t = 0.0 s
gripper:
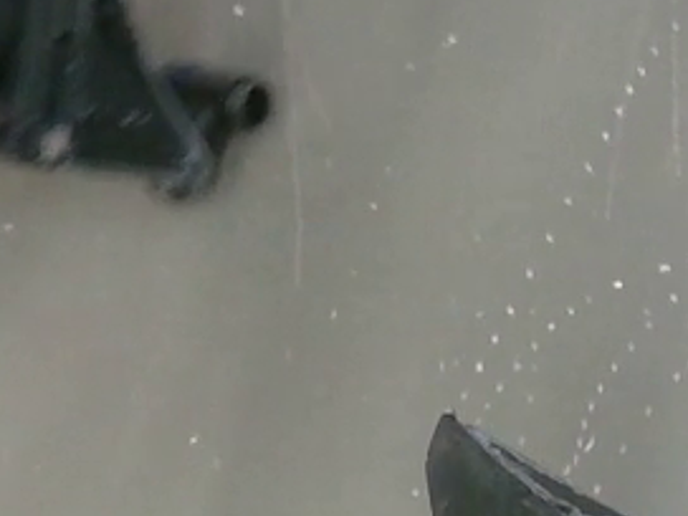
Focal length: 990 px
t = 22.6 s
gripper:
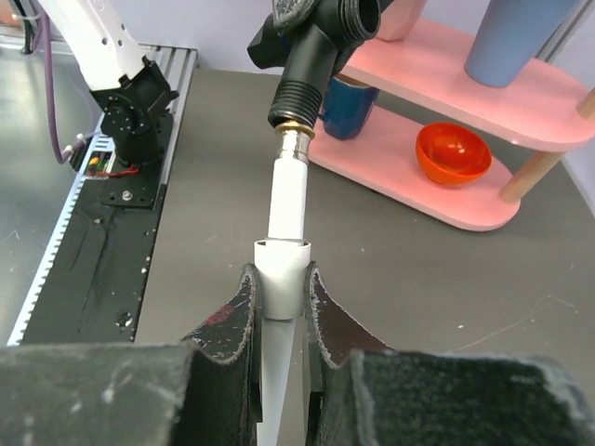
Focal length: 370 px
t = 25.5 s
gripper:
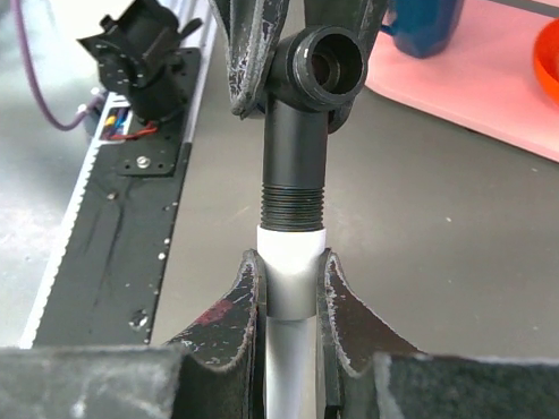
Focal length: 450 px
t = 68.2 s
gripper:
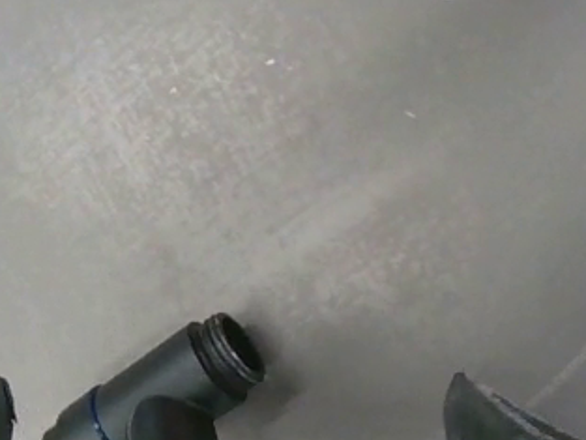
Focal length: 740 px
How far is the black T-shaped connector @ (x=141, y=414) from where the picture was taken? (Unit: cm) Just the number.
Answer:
16.8
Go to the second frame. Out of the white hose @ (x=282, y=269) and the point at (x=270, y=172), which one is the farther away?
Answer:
point at (x=270, y=172)
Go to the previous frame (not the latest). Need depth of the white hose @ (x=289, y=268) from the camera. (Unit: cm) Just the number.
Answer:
13.6
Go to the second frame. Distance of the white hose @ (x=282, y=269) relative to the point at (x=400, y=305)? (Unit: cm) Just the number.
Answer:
38.0
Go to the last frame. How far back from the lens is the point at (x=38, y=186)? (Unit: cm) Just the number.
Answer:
21.2
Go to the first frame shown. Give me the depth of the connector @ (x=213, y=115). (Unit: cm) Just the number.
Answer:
43.8
